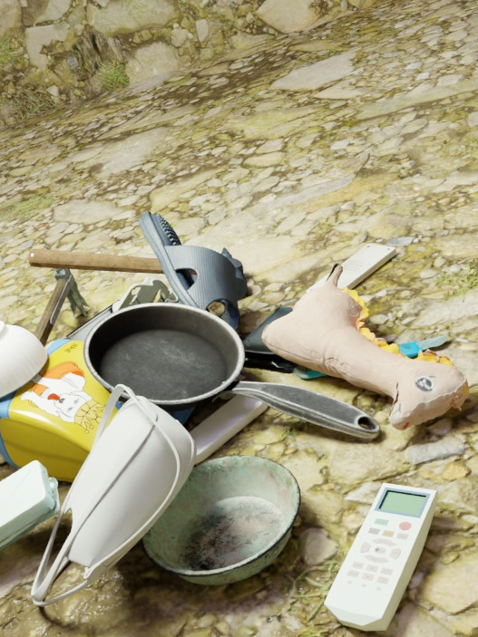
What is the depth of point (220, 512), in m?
0.770
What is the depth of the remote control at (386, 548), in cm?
69.6
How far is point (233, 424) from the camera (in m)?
0.944
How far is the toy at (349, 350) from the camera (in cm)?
92.2
